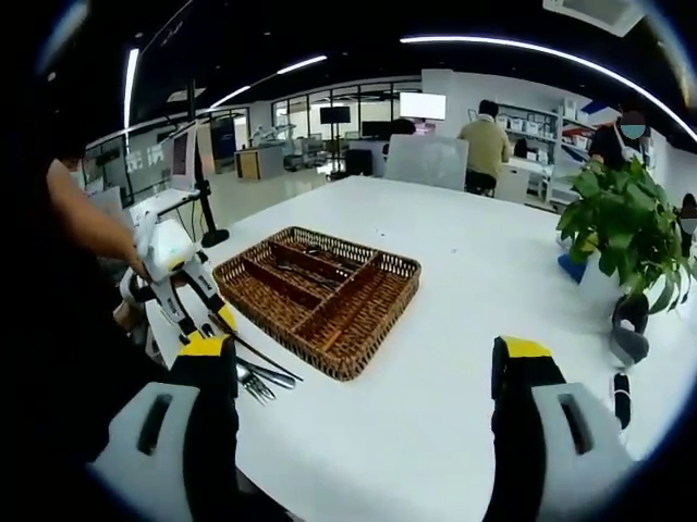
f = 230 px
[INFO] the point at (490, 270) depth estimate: 47.2 centimetres
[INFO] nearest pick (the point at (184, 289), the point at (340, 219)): the point at (184, 289)
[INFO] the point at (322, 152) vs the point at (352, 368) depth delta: 516.8 centimetres
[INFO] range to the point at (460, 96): 394.3 centimetres
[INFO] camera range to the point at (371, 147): 438.8 centimetres
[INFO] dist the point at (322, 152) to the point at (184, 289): 555.9 centimetres
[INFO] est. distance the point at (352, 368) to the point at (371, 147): 463.4 centimetres
